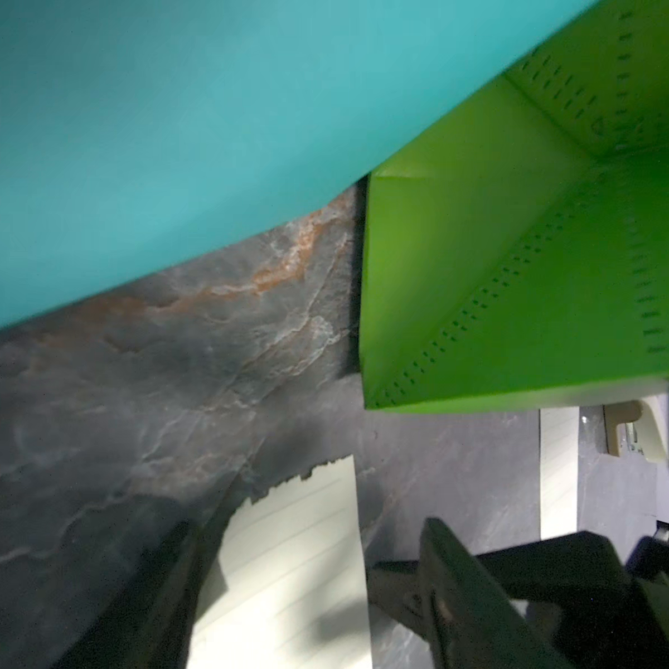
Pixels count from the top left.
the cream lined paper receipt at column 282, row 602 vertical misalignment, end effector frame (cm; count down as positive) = 3.5
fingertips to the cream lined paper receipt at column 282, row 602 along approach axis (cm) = 0.6
